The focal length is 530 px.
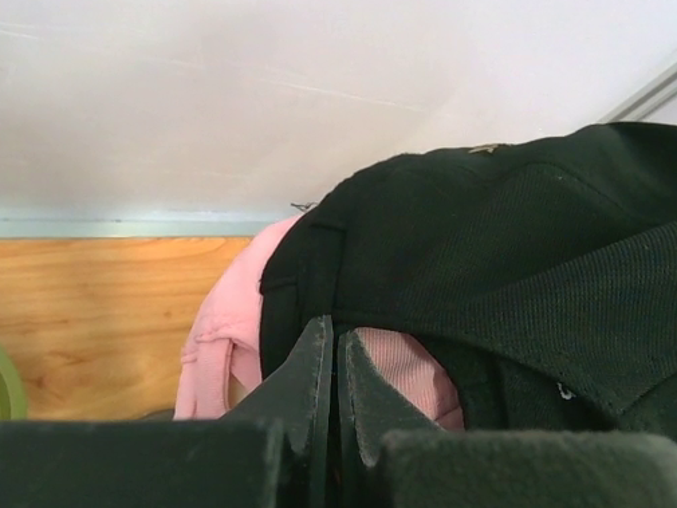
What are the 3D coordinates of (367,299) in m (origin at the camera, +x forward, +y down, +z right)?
(0.152, 0.013, 0.009)

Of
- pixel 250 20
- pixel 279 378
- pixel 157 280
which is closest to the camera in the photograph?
pixel 279 378

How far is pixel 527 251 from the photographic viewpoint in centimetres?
15.0

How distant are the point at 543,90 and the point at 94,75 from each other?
514mm

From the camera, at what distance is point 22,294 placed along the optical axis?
1.676ft

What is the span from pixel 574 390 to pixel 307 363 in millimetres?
70

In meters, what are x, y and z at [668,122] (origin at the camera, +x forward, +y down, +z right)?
(0.728, -0.182, 0.458)

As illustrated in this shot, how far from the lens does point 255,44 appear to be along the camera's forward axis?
1.488 ft

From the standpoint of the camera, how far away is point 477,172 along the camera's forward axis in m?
0.172

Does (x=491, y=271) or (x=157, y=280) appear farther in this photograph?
(x=157, y=280)

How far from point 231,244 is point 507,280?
560 mm

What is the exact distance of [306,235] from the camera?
0.175 meters

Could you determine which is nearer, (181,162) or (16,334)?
(16,334)

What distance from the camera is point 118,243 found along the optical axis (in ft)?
1.943

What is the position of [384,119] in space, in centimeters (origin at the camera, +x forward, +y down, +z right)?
(61.2, -15.4, 5.3)

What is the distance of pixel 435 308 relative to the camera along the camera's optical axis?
144mm

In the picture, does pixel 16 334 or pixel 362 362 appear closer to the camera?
pixel 362 362

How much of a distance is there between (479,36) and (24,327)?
20.92 inches

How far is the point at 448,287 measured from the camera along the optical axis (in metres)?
0.147

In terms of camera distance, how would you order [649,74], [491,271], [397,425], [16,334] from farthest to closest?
[649,74] > [16,334] > [491,271] > [397,425]

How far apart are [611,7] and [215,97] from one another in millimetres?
423

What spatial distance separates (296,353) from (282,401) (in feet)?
0.098

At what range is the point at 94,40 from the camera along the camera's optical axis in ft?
1.308
